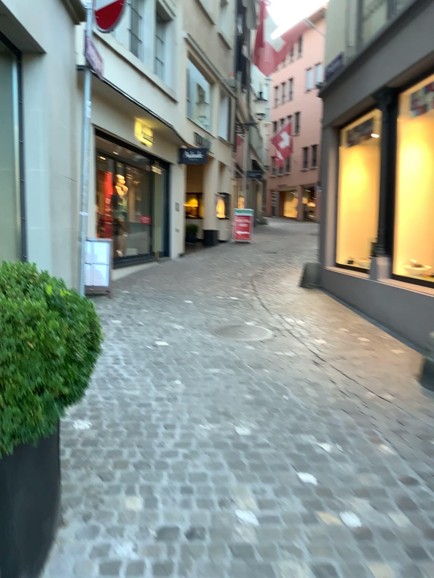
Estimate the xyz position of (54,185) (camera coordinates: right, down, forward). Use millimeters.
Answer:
(-1323, -798, 3926)

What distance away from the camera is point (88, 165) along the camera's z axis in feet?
14.4

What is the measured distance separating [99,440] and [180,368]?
4.53 feet

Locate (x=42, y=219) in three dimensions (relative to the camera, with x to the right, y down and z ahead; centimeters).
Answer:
(-140, -51, 388)

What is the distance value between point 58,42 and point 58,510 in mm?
3409

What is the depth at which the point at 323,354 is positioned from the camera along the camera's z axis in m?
4.66

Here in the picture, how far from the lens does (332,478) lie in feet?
8.13

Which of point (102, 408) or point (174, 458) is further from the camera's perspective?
point (102, 408)

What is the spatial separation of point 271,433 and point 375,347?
237 cm

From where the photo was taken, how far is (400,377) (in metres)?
4.08

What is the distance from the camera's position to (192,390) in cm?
360

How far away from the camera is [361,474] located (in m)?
2.54

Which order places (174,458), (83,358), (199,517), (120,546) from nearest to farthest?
1. (83,358)
2. (120,546)
3. (199,517)
4. (174,458)

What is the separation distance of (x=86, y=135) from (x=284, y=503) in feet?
11.2

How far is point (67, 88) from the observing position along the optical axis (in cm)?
392

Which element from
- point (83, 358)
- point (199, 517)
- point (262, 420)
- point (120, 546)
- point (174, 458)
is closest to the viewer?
point (83, 358)

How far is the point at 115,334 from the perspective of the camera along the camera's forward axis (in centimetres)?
499

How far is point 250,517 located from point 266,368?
2128mm

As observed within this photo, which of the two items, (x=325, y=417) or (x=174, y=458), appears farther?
(x=325, y=417)

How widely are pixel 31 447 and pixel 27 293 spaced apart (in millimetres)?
513

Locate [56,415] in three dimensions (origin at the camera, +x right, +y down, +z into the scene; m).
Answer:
(-0.49, 0.40, 1.46)

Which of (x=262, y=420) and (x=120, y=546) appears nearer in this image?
(x=120, y=546)

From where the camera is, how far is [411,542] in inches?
79.3
